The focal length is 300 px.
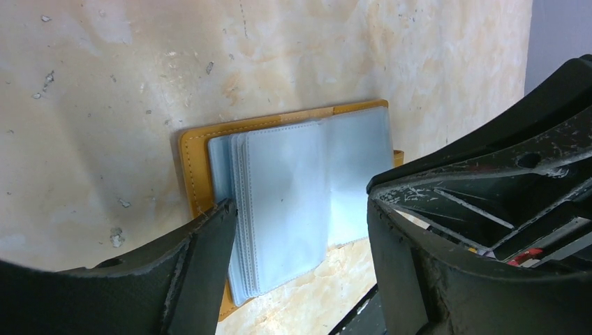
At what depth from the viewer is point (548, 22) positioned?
48.5 cm

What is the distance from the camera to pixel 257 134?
151 mm

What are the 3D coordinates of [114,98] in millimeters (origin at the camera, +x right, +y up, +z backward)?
(-74, 28, -119)

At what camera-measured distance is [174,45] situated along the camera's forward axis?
13.0 cm

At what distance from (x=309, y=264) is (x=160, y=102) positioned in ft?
0.420

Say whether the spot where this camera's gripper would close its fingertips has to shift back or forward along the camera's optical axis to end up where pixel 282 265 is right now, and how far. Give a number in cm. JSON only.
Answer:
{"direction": "forward", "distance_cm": 2.9}

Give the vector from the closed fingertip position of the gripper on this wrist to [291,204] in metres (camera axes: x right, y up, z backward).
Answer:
(-0.005, -0.002, -0.024)

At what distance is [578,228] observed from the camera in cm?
14.7

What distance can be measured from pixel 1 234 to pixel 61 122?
43 mm

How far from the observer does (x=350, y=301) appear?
0.260 m

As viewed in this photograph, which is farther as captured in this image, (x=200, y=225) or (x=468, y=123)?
(x=468, y=123)

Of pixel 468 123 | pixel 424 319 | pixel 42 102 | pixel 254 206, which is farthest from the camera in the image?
pixel 468 123

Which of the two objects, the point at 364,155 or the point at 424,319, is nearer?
the point at 424,319

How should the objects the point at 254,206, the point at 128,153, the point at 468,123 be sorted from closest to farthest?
the point at 128,153, the point at 254,206, the point at 468,123

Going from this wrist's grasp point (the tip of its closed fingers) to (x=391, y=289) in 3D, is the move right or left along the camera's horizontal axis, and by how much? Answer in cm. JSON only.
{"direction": "right", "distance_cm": 3.3}

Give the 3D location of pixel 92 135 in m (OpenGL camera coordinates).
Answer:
(-0.081, 0.013, -0.116)

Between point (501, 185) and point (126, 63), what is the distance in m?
0.191

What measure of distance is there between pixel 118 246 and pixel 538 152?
19.4 centimetres

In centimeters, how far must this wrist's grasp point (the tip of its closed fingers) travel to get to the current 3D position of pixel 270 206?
2.2

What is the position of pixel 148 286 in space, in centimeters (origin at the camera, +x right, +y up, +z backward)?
(-3.4, -2.6, -6.6)

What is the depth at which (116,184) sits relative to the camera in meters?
0.124

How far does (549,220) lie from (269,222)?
0.470 ft

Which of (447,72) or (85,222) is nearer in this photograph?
(85,222)

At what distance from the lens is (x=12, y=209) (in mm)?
104

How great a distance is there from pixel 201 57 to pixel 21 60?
6.3cm

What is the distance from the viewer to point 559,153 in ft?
0.433

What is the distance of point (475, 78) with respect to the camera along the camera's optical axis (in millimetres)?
353
